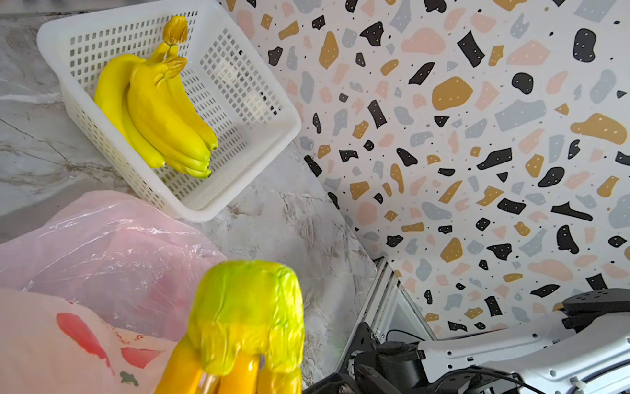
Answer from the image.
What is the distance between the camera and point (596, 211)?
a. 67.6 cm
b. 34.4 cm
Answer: a.
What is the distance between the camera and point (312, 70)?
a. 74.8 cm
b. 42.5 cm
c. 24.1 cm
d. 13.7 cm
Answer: a.
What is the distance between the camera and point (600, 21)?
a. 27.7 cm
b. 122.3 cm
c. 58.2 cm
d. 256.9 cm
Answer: c.
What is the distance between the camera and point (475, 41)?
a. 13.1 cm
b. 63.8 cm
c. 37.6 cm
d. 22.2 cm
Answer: b.
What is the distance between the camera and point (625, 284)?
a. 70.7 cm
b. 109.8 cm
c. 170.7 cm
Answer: a.
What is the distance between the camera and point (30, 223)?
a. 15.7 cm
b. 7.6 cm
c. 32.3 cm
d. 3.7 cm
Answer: c.
